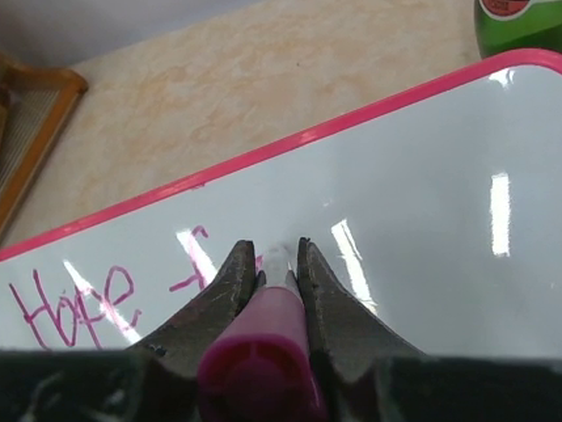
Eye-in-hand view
**Question:** Pick the farther one: the pink marker seen at (262, 355) or point (232, 21).
**Answer:** point (232, 21)

**Question:** Between point (232, 21) and the pink marker seen at (262, 355), how far is it? (Unit: centimetres) Round it. Say it as you would aloud.
**Answer:** fifty-nine centimetres

**Question:** What is the depth value of the board seen at (453, 244)? (Unit: centimetres) Round it. Say it as you would aloud.
**Answer:** nineteen centimetres

**Question:** what is distance of the written words seen at (71, 302) to the camera
(Unit: centimetres) Round it. Say it as you would aloud.
**Answer:** twenty-six centimetres

**Question:** Along the viewing direction, how far away is point (321, 89)? (Unit: centimetres) Round it. Say it as you would aloud.
**Answer:** forty-eight centimetres

